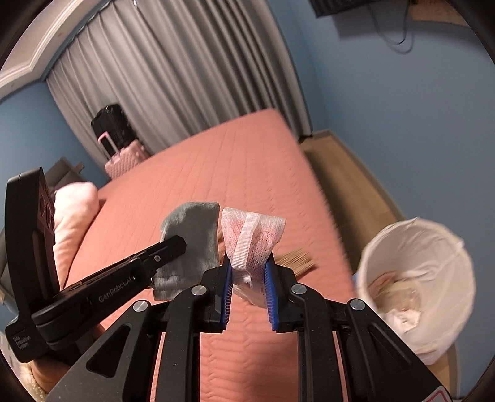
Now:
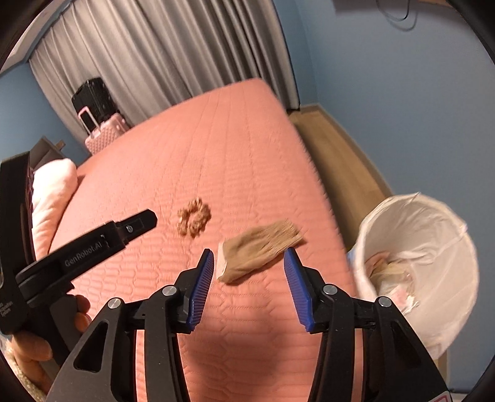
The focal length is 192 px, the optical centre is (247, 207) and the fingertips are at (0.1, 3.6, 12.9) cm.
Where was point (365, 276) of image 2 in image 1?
[367, 293]
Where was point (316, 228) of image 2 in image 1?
[326, 256]
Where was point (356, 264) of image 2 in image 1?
[359, 284]
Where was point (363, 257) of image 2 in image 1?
[365, 277]
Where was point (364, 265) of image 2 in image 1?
[367, 284]
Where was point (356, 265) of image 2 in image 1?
[359, 284]
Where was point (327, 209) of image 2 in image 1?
[337, 237]
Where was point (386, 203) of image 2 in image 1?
[387, 229]
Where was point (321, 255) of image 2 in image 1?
[330, 278]
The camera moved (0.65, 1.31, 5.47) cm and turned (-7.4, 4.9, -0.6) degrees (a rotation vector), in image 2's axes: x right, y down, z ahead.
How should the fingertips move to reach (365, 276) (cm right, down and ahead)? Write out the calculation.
Same point in image 1: (367, 293)
Lens distortion: too large to triangulate
Depth by eye ≈ 19.5 cm
Right of the camera ≈ 14.7 cm
Down from the camera ≈ 8.7 cm
Offset = (right, down, depth) − fingertips = (14.7, 8.7, 19.5) − (0.1, 3.6, 12.9) = (14.6, 5.1, 6.6) cm
Between the fingers? no
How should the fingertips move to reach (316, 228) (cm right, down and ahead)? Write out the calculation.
Same point in image 1: (326, 256)
Lens distortion: too large to triangulate
Depth by eye ≈ 28.3 cm
Right of the camera ≈ 10.5 cm
Down from the camera ≈ 3.4 cm
Offset = (right, down, depth) − fingertips = (10.5, 3.4, 28.3) − (0.1, 3.6, 12.9) = (10.4, -0.2, 15.4) cm
Between the fingers? no
